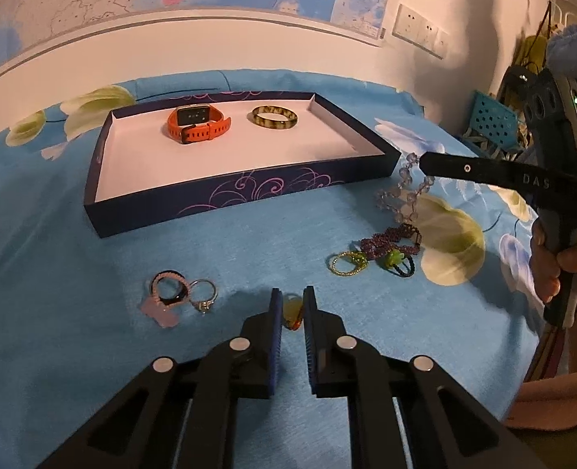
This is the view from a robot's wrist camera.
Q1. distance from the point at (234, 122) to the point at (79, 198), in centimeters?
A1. Somewhere around 20 cm.

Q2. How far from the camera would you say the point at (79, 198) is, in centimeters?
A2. The depth is 16 cm.

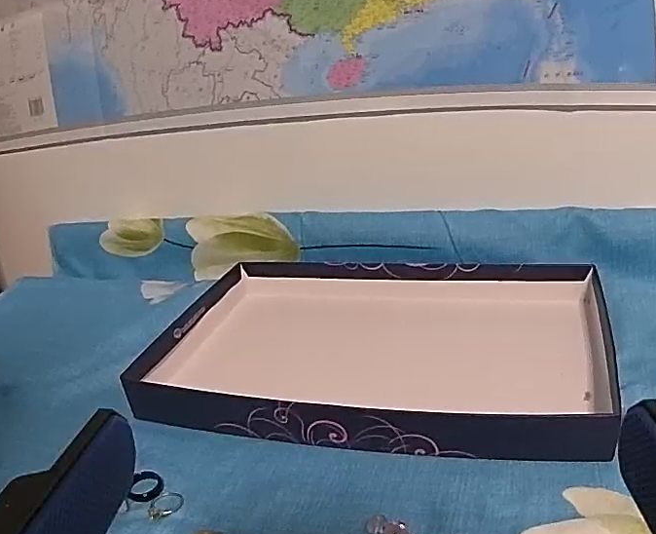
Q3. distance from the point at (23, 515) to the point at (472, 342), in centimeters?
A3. Somewhere around 36 cm.

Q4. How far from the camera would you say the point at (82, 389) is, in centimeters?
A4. The depth is 41 cm.

